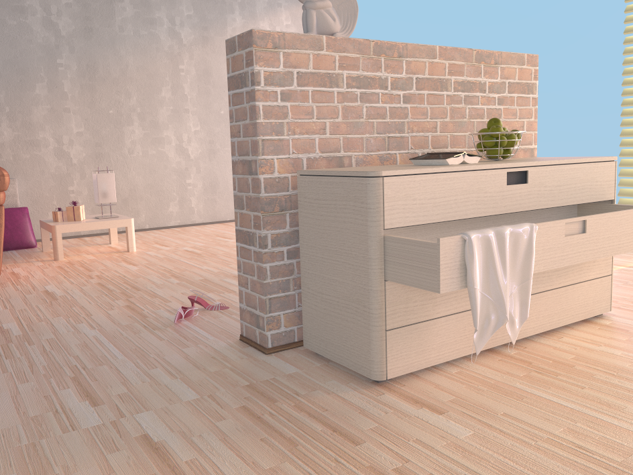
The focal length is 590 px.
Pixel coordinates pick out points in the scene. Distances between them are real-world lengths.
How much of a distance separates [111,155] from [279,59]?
145 inches

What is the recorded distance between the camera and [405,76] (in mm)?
2211

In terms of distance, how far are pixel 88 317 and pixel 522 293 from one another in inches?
70.8

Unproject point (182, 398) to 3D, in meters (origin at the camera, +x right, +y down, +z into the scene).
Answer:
(-0.37, 0.45, 1.66)

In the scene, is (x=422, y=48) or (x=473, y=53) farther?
(x=473, y=53)

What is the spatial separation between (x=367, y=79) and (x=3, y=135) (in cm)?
374

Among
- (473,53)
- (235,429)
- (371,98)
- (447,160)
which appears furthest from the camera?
(473,53)

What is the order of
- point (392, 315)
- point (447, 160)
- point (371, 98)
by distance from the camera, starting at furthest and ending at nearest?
point (371, 98), point (447, 160), point (392, 315)

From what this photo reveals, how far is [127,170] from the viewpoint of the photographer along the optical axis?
5284mm

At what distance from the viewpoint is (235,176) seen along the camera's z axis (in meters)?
2.07

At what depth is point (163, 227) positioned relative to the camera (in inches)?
217

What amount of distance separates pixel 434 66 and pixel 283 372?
1.29 m

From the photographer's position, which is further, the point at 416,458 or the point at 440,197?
the point at 440,197

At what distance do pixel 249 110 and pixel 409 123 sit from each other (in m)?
0.65

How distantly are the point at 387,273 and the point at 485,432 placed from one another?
1.57 ft

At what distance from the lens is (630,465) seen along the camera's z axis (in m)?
1.25

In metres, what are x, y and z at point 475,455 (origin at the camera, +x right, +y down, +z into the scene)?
(0.35, 0.48, 1.31)

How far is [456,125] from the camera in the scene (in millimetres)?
2384

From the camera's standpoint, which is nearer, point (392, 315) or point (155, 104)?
point (392, 315)

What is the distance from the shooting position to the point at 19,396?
5.64 ft

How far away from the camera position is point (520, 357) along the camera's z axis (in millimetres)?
1892

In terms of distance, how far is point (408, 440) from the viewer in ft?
4.54

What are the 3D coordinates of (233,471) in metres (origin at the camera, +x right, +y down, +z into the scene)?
(-0.18, 0.50, 1.28)
